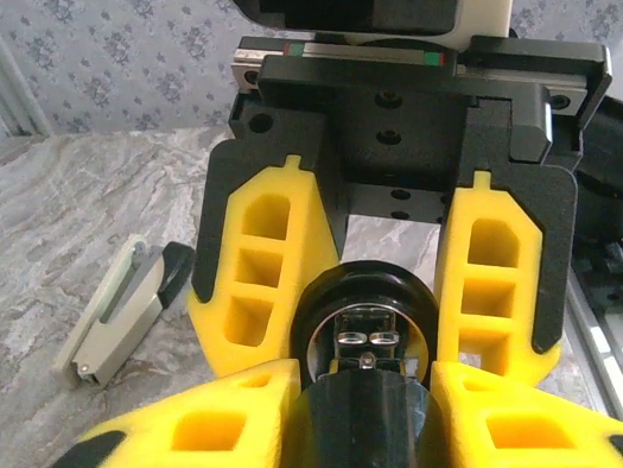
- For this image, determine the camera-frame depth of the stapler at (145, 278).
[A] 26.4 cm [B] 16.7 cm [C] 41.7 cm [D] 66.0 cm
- C
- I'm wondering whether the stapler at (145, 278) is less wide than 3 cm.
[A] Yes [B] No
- B
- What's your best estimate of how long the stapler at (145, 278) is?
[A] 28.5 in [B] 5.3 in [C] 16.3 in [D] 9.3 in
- B
